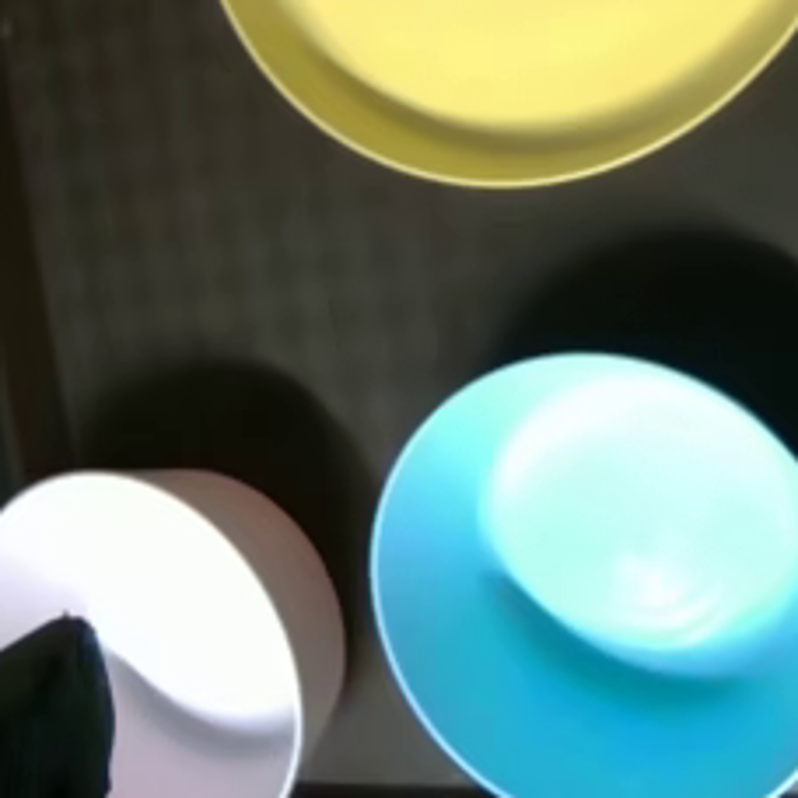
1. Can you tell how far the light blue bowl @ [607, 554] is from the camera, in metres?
0.315 m
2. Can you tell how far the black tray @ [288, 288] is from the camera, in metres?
0.342 m
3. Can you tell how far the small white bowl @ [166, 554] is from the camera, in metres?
0.352 m
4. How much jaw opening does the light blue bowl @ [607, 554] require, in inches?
4.7 in
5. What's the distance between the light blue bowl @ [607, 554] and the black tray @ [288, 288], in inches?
4.8 in
